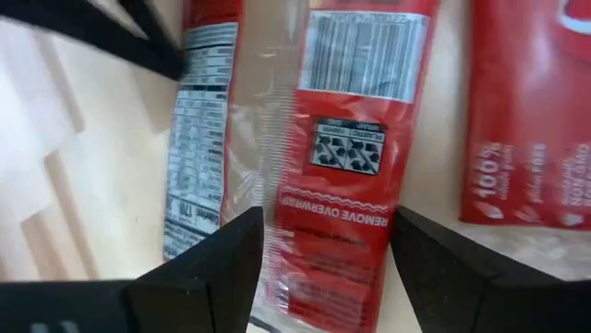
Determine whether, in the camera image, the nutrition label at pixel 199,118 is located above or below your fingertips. above
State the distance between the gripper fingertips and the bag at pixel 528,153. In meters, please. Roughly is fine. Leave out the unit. 0.06
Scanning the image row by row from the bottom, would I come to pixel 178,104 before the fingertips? no
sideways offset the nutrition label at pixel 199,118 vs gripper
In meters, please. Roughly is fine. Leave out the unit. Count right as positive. -0.05
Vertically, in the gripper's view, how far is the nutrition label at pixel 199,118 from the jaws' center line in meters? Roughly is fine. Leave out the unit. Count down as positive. -0.03
